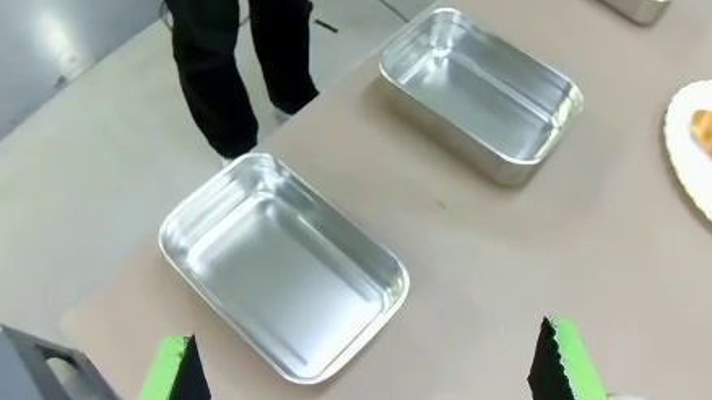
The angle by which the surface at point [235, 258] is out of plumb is 88°.
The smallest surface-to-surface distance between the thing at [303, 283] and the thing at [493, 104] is 122 mm.
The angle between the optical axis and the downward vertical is 29°.
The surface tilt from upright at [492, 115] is 88°.
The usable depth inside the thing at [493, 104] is 50 mm.
